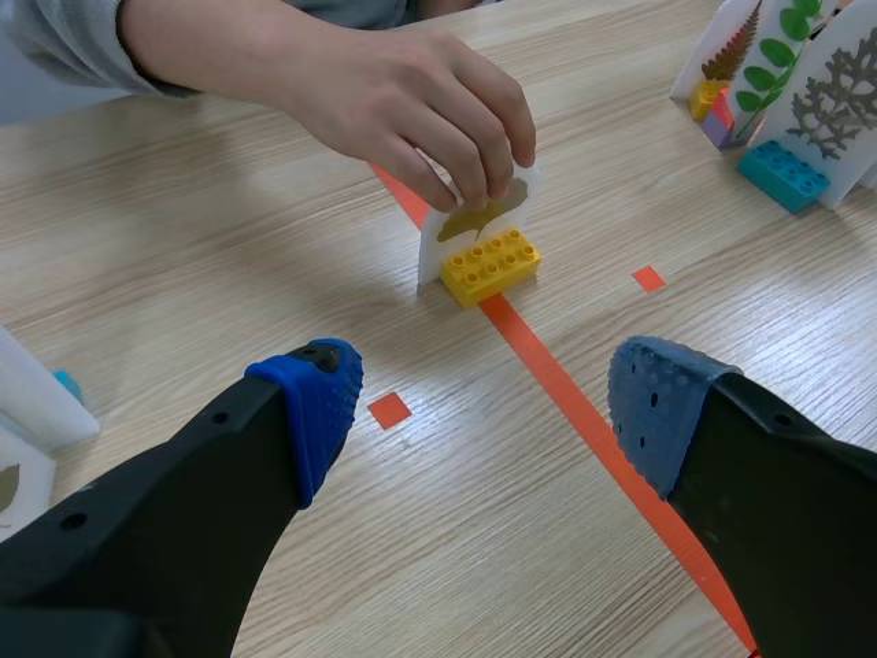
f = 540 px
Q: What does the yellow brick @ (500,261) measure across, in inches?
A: 1.5in.
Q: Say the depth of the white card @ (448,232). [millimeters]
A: 348mm.
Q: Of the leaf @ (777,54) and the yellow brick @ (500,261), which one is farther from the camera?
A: The leaf.
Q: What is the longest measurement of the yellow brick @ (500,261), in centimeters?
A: 6.7cm.
